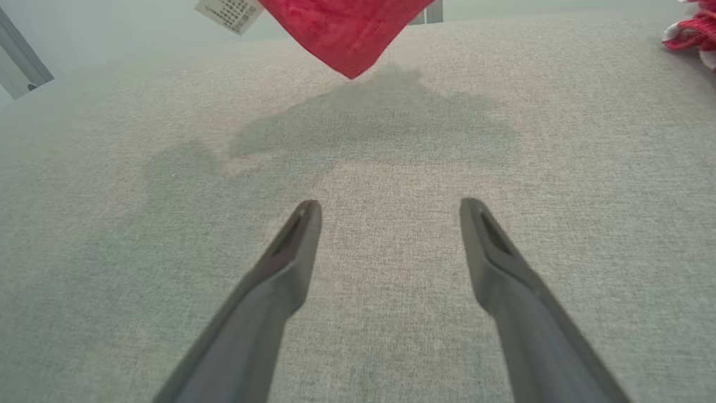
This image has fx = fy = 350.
**Question:** Give the depth of the spot at pixel (470, 353) relative to the camera.
**Answer:** 15.1 cm.

**Question:** Between the spot at pixel (623, 159) and the spot at pixel (435, 115), which is further from where the shot was taken?
**Answer:** The spot at pixel (435, 115).

**Question:** Tell me by how much the spot at pixel (54, 207) is farther from the camera than the spot at pixel (293, 287).
**Answer:** 18.6 cm.

**Question:** depth from camera for the spot at pixel (571, 173)
**Answer:** 19.5 cm.

**Question:** Given 50 cm, is the spot at pixel (32, 269) nearer the camera than that? True or false?
**Answer:** True.

**Question:** how far away is the spot at pixel (435, 115) from the spot at pixel (571, 173)
**Answer:** 10.1 cm.

**Question:** Using depth, how far is the spot at pixel (54, 207) from the spot at pixel (470, 353)?
**Answer:** 30.9 cm.

**Question:** Could you tell me how far apart the spot at pixel (293, 287) and the spot at pixel (623, 159) really are?
**Answer:** 20.9 cm.

